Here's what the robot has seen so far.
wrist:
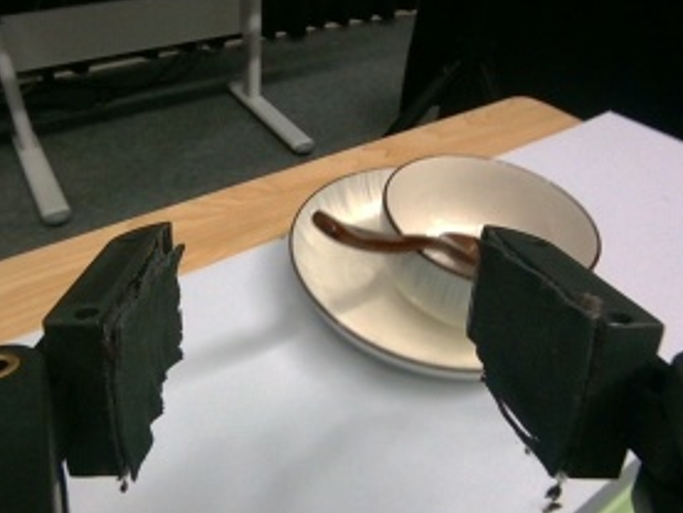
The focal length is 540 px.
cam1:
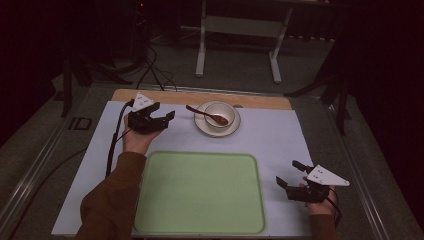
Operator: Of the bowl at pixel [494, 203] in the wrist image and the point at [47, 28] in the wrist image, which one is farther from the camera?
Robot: the point at [47, 28] in the wrist image
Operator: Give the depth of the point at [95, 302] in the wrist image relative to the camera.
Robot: 7 cm
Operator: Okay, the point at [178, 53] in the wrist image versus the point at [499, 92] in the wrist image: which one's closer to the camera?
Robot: the point at [499, 92] in the wrist image
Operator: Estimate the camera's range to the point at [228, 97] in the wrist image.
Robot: 187 cm
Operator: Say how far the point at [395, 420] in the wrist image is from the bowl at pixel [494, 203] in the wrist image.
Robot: 15 cm
